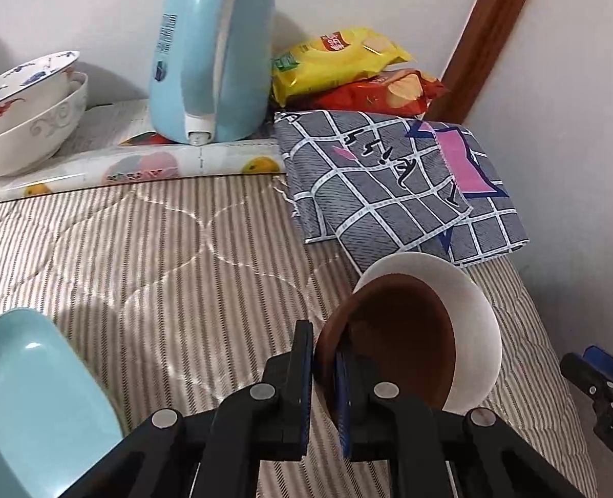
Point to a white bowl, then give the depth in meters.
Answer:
(471,318), 0.217 meters

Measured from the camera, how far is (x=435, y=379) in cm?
12.4

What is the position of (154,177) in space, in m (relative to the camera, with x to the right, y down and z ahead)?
(-0.148, -0.069, 0.275)

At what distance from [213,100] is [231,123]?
0.184ft

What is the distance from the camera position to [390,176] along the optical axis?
0.30 metres

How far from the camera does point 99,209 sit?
254 mm

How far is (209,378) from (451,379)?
155 millimetres

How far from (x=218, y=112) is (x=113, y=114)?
0.19 metres

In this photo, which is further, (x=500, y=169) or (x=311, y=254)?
(x=500, y=169)

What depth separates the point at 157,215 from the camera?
10.49 inches

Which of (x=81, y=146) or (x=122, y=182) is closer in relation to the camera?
(x=122, y=182)

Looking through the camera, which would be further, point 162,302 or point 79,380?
point 162,302

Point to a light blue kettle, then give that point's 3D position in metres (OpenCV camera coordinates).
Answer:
(213, 52), at (-0.072, -0.149, 0.198)

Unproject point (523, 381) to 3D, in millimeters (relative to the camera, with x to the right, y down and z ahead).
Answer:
(216, 135, 241)

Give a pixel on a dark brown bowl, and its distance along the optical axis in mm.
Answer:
(392, 339), 134 mm

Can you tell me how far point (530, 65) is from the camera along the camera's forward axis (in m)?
0.34

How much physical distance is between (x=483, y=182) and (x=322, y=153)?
0.700 feet

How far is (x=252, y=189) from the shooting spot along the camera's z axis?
0.31 m

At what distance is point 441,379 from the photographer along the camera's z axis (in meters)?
0.12

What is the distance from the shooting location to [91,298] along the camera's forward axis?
20.7 cm
